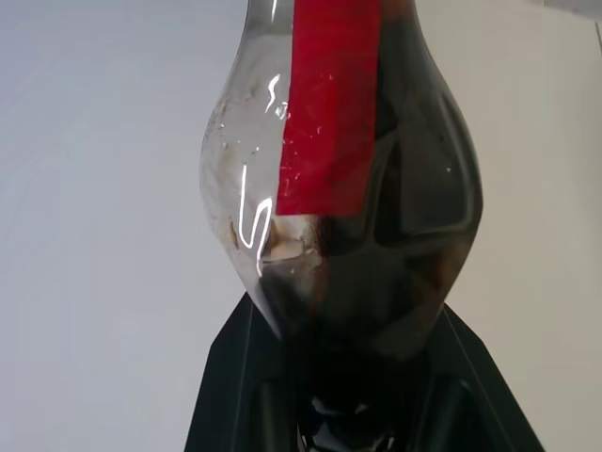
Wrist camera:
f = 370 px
Pixel (310, 406) lies at roughly 69mm from the camera.
The distance from the camera to pixel (468, 333) comes out to 72mm.
From the viewpoint of this photo, pixel (390, 410) is 70mm away.
Pixel (438, 389) lies at roughly 64mm from the camera.
A string stretched from pixel (339, 347) to pixel (269, 308) would measure 14mm.
As the crow flies, pixel (345, 366) to pixel (438, 389) is 17mm.
From where the picture was taken, pixel (339, 347) is about 64mm away.
The scene depth at pixel (345, 366) is 66mm.
